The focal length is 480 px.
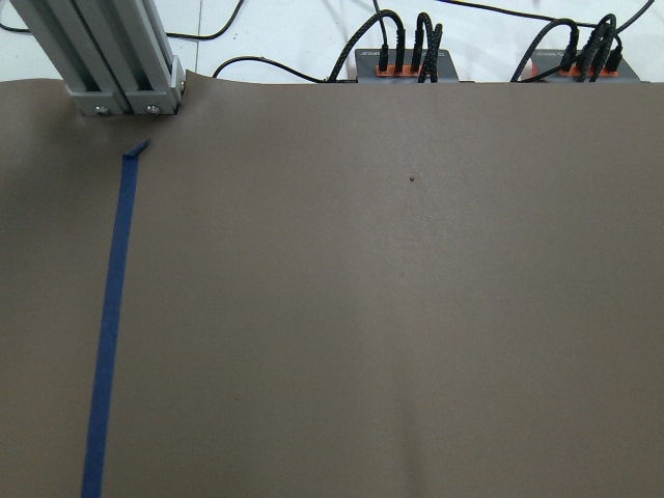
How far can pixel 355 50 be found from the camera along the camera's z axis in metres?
0.467

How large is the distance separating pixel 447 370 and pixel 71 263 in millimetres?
234

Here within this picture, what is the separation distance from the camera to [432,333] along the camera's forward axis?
287mm

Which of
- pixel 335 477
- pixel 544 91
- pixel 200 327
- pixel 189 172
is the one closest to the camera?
pixel 335 477

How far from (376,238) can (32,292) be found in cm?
20.9

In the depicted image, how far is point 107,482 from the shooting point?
249mm

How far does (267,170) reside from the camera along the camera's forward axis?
1.051 feet

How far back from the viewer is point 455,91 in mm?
351

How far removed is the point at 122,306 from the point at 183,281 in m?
0.037

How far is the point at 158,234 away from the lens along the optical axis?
300 millimetres

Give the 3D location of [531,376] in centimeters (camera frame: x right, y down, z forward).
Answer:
(11.6, 7.5, 28.1)

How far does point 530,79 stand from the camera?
0.454 meters

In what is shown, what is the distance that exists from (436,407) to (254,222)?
0.156 m

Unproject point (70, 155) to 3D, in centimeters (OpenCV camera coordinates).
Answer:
(-17.4, -6.1, 31.7)

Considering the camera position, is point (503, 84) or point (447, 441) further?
point (503, 84)

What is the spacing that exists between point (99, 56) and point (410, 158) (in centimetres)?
20.4

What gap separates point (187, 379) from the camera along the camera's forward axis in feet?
0.886

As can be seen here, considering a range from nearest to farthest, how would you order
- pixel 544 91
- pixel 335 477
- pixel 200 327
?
1. pixel 335 477
2. pixel 200 327
3. pixel 544 91

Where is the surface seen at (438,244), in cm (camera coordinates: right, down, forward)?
(6.7, -0.2, 30.7)

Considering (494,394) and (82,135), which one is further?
(82,135)

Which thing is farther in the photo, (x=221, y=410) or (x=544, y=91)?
(x=544, y=91)

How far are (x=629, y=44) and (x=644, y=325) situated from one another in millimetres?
359

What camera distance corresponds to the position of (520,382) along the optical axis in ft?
0.915
